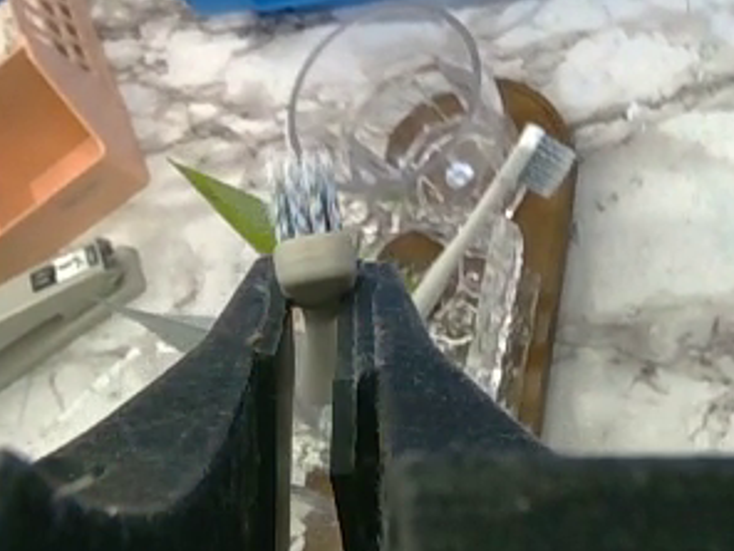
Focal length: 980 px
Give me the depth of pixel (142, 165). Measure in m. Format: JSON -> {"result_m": 0.583}
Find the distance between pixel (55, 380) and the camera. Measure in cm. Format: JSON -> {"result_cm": 56.6}
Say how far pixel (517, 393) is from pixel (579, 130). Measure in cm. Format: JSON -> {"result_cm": 13.6}
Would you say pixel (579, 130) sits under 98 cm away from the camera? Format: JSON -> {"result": true}
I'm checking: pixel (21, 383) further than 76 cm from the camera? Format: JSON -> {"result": false}
